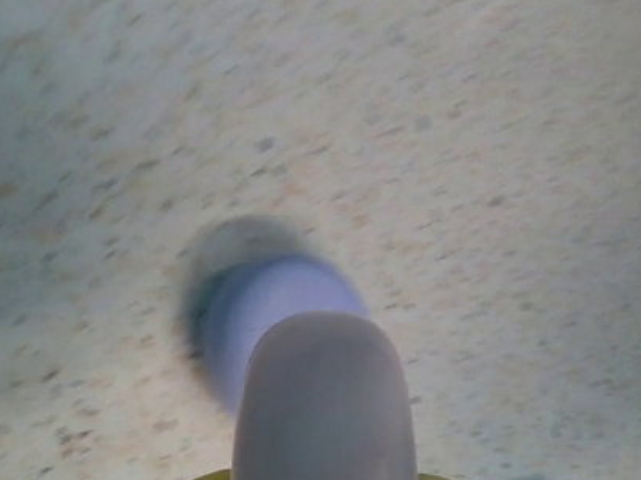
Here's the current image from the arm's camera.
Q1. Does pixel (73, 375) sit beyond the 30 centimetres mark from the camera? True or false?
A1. False.

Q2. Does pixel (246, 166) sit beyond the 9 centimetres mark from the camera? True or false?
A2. True.

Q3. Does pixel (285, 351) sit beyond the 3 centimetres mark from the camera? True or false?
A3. True.

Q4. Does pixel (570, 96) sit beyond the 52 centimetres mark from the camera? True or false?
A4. False.

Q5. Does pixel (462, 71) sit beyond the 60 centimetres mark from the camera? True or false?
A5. False.

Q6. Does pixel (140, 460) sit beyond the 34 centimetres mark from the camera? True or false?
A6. False.

